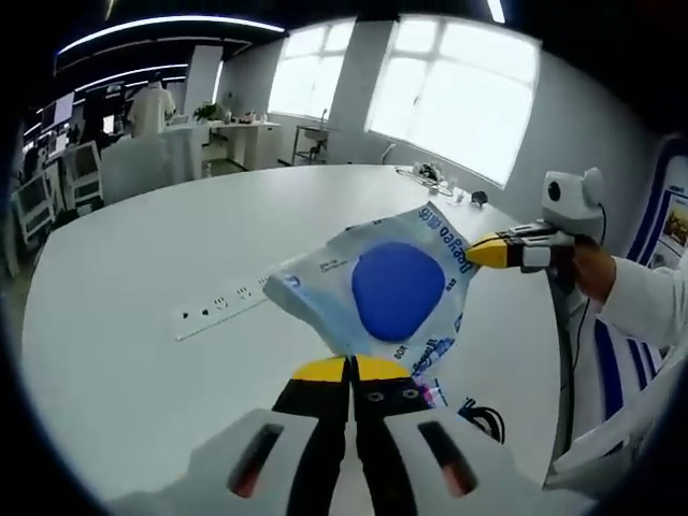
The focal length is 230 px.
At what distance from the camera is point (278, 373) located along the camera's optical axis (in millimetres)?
239

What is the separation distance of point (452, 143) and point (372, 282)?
7.753 feet

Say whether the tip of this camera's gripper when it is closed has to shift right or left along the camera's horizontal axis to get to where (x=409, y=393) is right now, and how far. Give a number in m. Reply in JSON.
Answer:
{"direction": "right", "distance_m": 0.024}

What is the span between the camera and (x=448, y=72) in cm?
161.9

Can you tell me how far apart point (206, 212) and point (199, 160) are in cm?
247.4

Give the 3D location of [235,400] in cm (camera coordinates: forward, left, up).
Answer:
(19.2, 13.1, -16.2)

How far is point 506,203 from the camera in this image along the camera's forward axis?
176.3 cm

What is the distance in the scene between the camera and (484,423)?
0.214m

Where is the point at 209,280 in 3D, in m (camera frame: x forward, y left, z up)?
(0.323, 0.239, -0.040)

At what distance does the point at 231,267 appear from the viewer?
36.2 cm

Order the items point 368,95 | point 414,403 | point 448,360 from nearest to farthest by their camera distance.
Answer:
point 414,403 → point 448,360 → point 368,95

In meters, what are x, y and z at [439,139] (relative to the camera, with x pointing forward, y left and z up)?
(2.020, -0.908, 1.222)

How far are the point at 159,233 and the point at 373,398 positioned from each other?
0.540 meters

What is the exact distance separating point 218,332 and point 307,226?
341mm

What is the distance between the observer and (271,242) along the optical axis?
17.79 inches

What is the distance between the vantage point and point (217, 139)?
12.680ft

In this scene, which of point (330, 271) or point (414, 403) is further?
point (330, 271)

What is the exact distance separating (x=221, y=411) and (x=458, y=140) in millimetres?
2500

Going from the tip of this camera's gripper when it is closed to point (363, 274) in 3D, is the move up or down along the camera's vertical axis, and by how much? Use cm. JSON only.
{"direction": "up", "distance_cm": 3.7}

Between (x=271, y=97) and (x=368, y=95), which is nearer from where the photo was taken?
(x=368, y=95)

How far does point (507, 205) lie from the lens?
5.789 ft

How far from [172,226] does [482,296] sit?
29.59 inches

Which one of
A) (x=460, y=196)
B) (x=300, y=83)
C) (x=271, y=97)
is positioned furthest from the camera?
(x=271, y=97)

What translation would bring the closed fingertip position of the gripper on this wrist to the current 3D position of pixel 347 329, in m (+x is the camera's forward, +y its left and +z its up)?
(0.011, 0.000, 0.005)

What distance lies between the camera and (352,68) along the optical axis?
218.9cm

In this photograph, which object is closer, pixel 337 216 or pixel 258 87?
pixel 337 216

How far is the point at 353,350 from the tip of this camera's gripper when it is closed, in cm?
0.7
